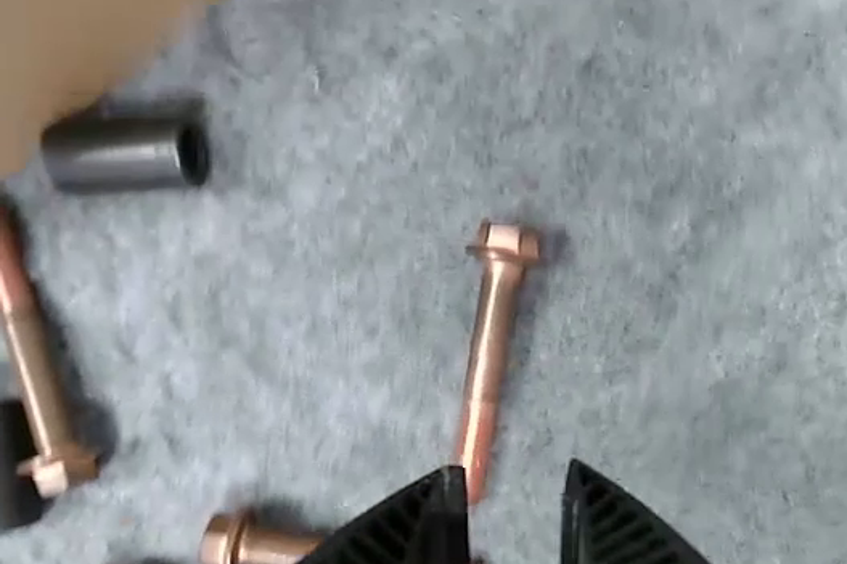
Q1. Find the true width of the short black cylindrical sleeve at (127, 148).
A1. Around 1.8 cm

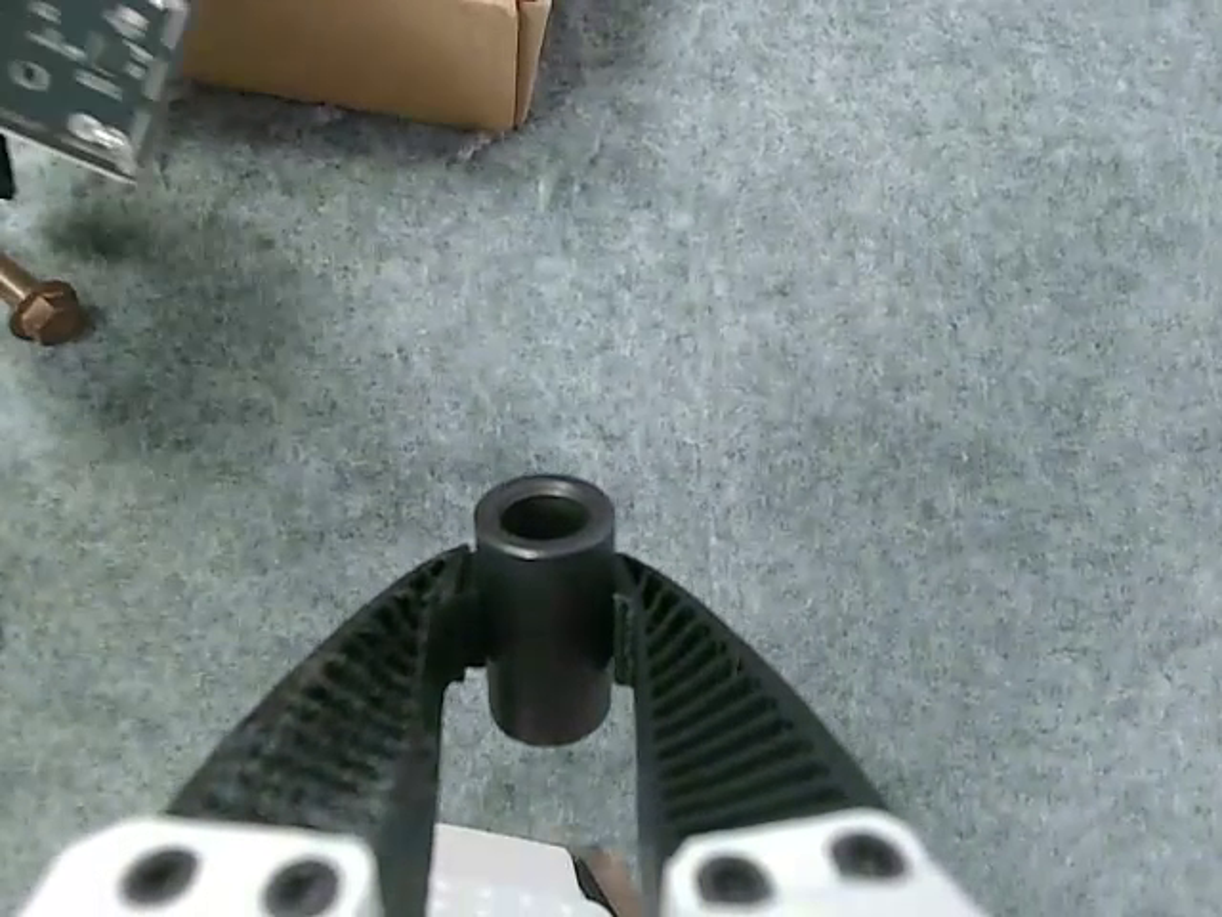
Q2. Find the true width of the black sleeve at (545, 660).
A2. Around 1.8 cm

